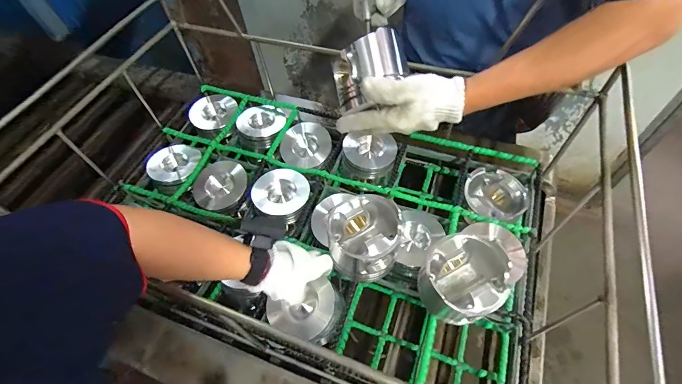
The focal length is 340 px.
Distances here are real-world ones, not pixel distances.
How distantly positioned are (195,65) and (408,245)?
0.811 m

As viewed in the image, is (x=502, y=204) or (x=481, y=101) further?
(x=502, y=204)

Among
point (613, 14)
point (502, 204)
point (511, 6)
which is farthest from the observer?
point (502, 204)

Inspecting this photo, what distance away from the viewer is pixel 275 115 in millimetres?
817

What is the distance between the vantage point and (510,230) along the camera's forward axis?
0.595 metres

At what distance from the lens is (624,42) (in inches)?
15.40

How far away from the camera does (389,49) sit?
0.493m

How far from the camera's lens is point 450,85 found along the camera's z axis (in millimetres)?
473

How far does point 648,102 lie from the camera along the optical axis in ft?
3.384

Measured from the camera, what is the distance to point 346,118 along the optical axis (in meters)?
0.529

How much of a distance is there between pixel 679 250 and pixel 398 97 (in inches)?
61.76

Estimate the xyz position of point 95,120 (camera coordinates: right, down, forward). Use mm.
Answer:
(-743, -217, 1040)

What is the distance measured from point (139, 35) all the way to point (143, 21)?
0.047 m

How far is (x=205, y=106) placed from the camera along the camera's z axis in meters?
0.828

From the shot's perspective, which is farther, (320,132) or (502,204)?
(320,132)

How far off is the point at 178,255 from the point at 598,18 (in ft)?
1.860

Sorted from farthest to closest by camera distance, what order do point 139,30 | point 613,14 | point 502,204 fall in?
1. point 139,30
2. point 502,204
3. point 613,14

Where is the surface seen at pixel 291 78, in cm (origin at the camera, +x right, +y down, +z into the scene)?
(-21.0, -48.2, 145.7)

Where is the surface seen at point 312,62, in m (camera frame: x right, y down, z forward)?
(-0.115, -0.522, 1.384)

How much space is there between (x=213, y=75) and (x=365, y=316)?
81.1 cm

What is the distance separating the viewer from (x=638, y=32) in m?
0.382

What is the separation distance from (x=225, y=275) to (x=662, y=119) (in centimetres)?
131.3

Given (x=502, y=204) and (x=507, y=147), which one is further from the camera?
(x=507, y=147)
